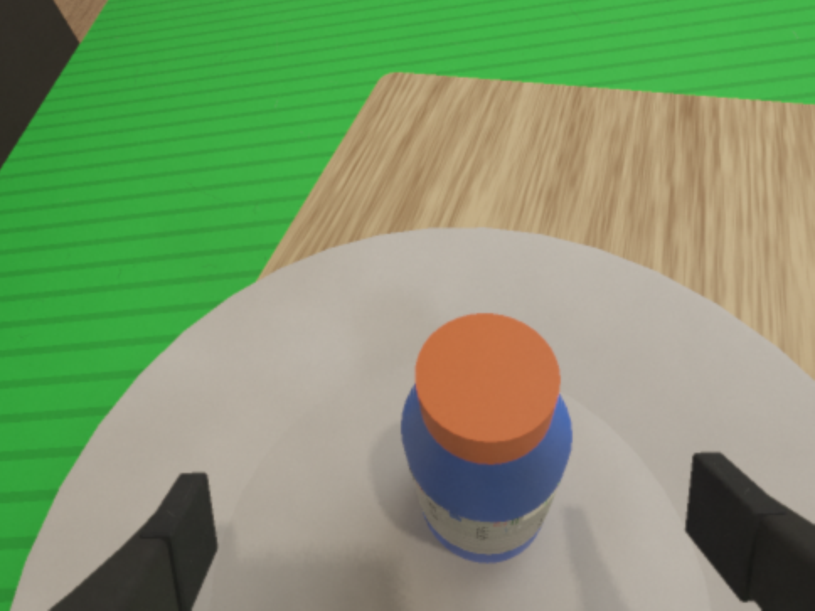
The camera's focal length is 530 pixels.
[request] fingertips to the plate near <337, 467> under 8 inches?
[reply] Yes
[request] What depth does the camera see the bottle near <485, 435> at? In inches, please. Leave out the unit.
[reply] 4.1
[request] Estimate the straight-line distance from the gripper tips to the point at <352, 583>. In inches, please. Leave out the unit.
[reply] 3.1
[request] Robot, is the point at <172, 261> under 20 inches from your finger tips?
[reply] Yes
[request] Sideways adjustment for the bottle near <485, 435>? In inches, please. Leave out the unit. Positive means left.
[reply] -0.2
